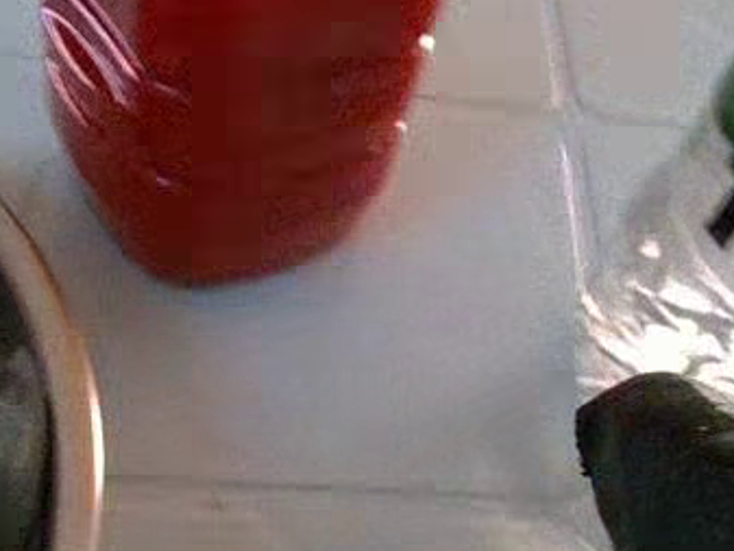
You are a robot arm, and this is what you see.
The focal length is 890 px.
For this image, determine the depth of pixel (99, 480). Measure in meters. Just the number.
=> 0.090
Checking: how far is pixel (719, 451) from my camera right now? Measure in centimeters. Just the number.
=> 7.8
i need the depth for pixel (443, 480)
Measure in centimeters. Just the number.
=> 15.2
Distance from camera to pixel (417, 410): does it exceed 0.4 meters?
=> nope
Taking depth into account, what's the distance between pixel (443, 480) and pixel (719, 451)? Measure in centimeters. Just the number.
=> 7.9
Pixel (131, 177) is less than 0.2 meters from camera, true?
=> yep
